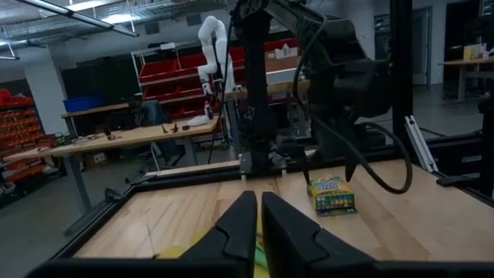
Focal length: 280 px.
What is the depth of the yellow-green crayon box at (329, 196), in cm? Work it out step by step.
Physical span ≈ 7.5 cm
Opposite edges: (311, 199), (353, 194)
Span in the image = √((353 - 311)² + (199 - 194)²) = 42 px
Depth = focal length × physical span / span in the image = 280 × 7.5 / 42 = 50.0 cm
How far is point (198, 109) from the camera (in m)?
4.147
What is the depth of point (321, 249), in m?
0.063
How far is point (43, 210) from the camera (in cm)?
348.2
